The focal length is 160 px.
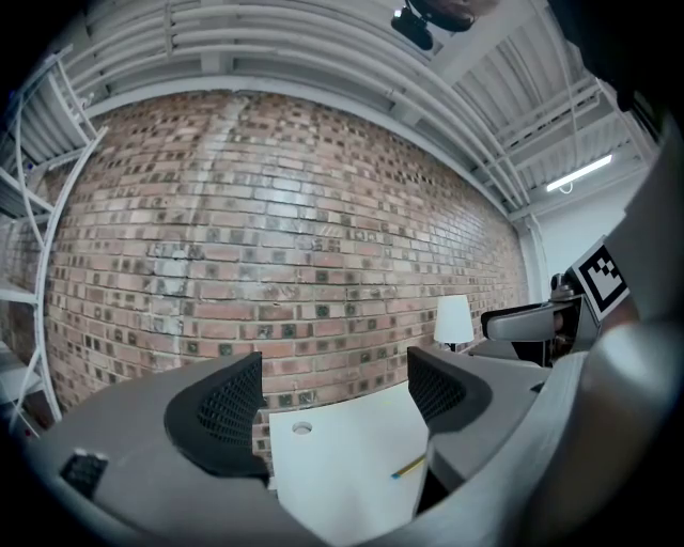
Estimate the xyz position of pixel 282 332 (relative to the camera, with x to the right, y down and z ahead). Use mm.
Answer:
(-192, 197, 493)

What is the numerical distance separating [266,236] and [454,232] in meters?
1.265

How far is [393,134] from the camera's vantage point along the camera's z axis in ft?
3.440

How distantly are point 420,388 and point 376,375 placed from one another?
2.134 ft

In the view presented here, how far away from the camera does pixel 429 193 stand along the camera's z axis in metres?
1.022

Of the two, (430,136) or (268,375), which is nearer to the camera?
(268,375)

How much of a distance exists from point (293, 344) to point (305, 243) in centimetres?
35.9

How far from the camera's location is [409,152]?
1069 mm

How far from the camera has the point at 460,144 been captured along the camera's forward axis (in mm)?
1292

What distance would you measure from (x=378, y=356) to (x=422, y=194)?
103.3cm

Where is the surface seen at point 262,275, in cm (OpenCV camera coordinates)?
(-26.1, 0.8, 50.1)

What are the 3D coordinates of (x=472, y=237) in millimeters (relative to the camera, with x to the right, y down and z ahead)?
(1208, -322, 1227)

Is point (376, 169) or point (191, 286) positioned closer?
point (191, 286)

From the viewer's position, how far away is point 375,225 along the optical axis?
0.733 meters

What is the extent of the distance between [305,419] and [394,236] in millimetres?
839

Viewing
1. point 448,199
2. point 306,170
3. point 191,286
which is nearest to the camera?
point 191,286

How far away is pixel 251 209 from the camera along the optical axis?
1.708 ft

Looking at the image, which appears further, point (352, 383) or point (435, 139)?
point (435, 139)

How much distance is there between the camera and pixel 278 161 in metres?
0.595

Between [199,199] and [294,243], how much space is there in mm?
402

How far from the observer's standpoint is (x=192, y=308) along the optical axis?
0.393m

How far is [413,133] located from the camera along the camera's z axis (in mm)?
1220

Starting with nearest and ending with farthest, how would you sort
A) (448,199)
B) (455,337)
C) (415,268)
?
(455,337) < (415,268) < (448,199)
